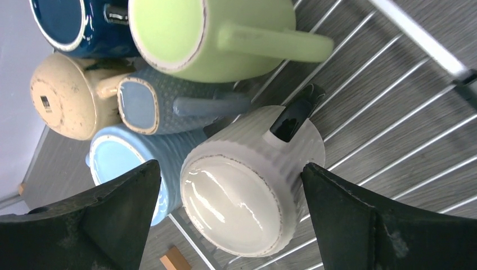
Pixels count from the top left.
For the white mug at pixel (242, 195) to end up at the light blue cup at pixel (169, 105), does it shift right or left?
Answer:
Left
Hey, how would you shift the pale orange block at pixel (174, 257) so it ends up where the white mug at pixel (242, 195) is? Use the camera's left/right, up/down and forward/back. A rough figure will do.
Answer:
11 centimetres to the right / 17 centimetres up / 28 centimetres back
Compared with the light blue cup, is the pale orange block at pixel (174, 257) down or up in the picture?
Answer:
Down
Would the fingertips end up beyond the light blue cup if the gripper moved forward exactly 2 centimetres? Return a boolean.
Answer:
False
